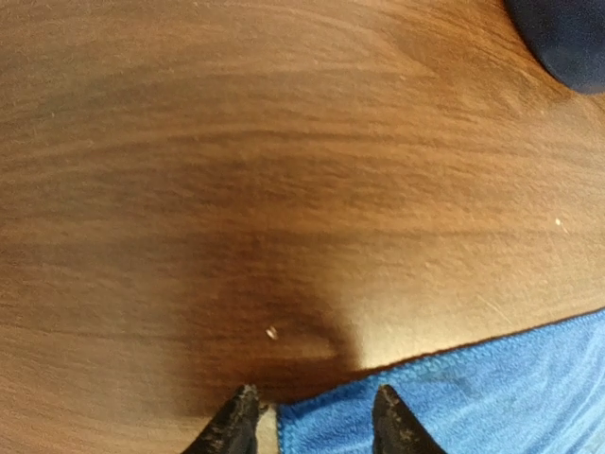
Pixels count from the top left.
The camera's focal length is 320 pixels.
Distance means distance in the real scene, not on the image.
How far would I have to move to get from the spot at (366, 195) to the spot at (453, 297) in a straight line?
5.0 cm

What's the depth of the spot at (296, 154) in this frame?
9.0 cm

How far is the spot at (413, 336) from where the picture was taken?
10.4 cm

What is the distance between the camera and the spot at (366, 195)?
9.5 cm

